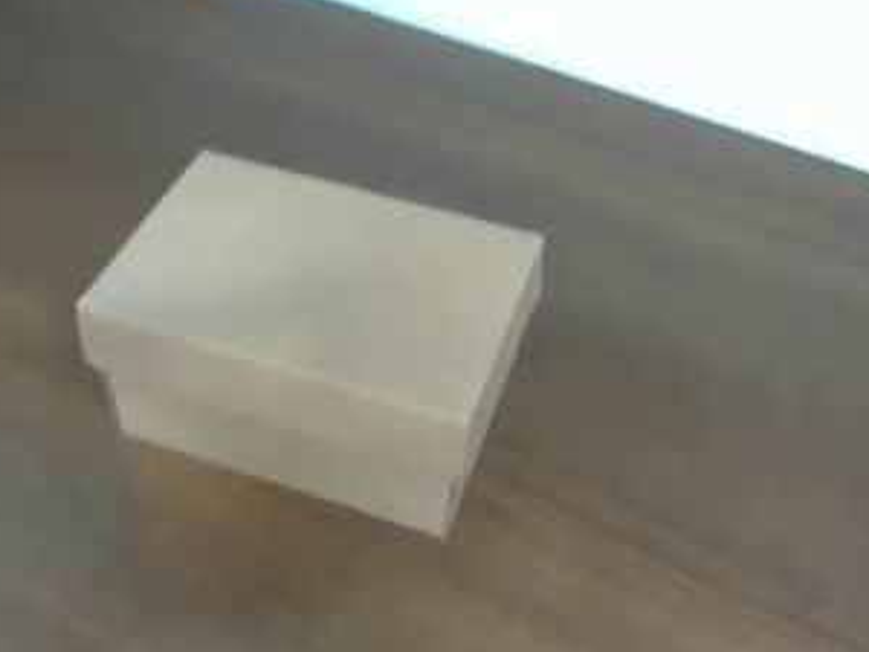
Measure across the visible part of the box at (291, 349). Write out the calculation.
True size ≈ 16.1 cm
Opposite edges: (252, 473), (345, 186)
Size in the image = sqrt((345 - 252)^2 + (473 - 186)^2) = 302 px
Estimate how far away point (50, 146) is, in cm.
69.4
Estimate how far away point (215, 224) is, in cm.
48.7
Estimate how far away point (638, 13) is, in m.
0.717
